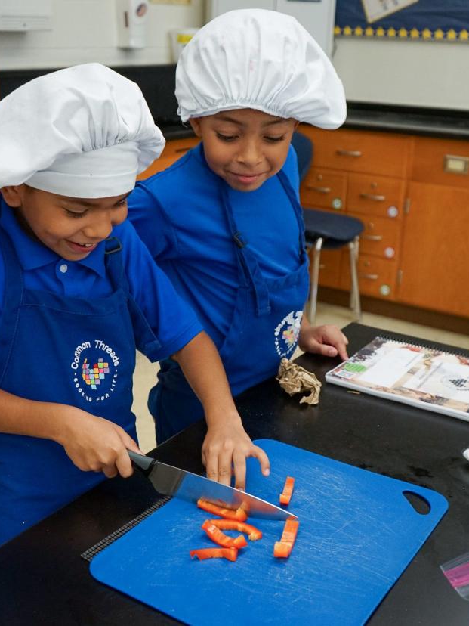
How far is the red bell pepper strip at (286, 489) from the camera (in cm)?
92.3
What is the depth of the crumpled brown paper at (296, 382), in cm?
119.4
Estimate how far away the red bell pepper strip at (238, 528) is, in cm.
85.6
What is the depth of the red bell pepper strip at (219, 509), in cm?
88.4
